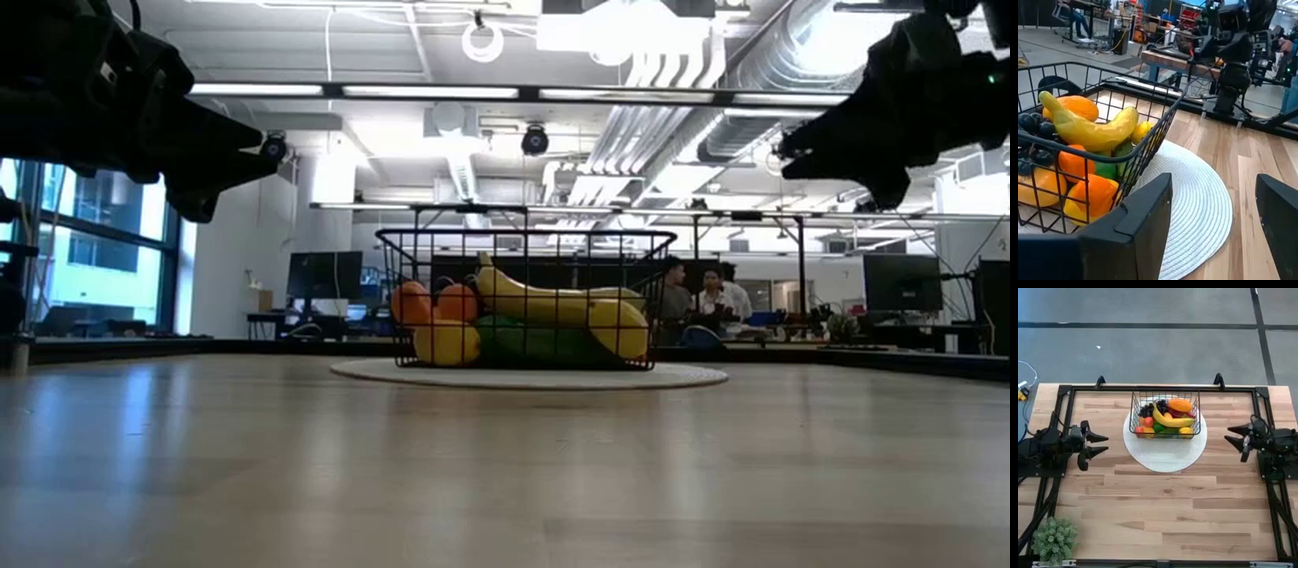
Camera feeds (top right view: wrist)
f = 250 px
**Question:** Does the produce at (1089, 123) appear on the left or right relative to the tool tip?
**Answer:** Left

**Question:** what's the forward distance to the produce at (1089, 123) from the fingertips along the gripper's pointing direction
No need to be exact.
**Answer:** Approximately 22 cm

